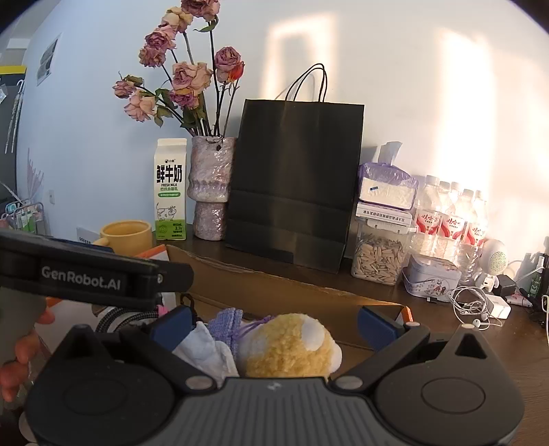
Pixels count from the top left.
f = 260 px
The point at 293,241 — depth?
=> It's roughly 51.5 cm from the lens.
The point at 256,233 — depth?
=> It's roughly 54.1 cm from the lens.
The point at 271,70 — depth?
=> It's roughly 52.7 cm from the lens.
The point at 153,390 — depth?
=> It's roughly 4.8 cm from the lens.
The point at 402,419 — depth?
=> It's roughly 4.0 cm from the lens.
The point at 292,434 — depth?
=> It's roughly 3.9 cm from the lens.
